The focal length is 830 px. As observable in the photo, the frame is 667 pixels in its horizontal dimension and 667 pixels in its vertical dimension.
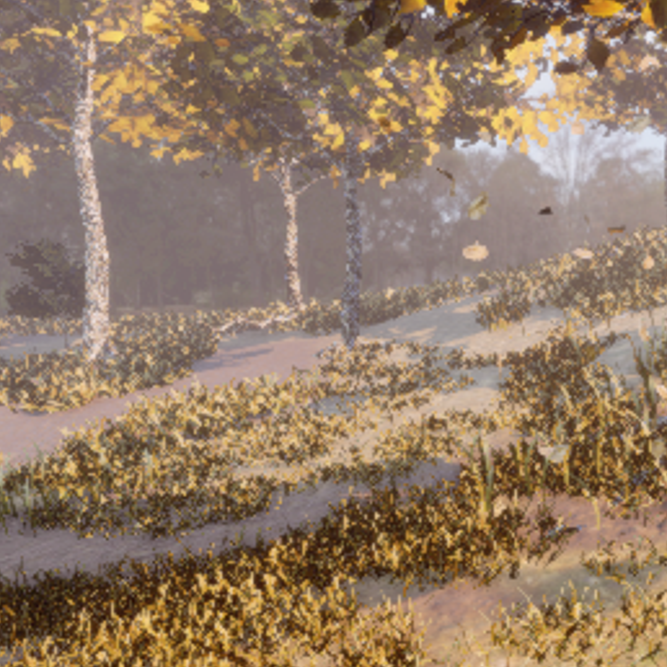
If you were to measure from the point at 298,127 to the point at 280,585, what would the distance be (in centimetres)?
3270

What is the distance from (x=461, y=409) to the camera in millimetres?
20594

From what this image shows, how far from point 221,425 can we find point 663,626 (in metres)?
17.3

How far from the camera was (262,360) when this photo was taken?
1551 inches

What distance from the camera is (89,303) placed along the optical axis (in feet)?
167

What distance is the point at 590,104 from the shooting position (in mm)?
40925

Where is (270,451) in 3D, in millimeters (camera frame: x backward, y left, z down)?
(-20671, 1433, 2959)

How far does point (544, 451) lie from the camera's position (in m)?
8.92

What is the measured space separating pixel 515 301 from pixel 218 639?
28640mm

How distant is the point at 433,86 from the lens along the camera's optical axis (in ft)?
103

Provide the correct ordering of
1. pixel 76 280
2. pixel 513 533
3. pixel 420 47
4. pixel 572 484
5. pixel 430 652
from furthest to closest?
pixel 76 280 → pixel 420 47 → pixel 572 484 → pixel 513 533 → pixel 430 652

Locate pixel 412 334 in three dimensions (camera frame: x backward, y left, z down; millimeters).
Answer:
(-37181, -3607, 237)

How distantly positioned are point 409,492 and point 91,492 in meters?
7.81

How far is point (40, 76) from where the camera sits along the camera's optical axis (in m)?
58.6

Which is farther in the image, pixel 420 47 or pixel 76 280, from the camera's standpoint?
pixel 76 280

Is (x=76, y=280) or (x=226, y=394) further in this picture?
(x=76, y=280)

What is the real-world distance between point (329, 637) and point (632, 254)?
32.1m

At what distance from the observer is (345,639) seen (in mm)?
8415

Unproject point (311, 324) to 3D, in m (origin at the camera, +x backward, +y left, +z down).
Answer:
(-45.39, 0.82, -0.12)

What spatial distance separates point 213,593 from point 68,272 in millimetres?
43320

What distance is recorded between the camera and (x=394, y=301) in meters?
46.7

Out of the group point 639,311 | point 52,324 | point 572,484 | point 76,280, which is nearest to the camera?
point 572,484

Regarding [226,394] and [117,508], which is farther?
[226,394]
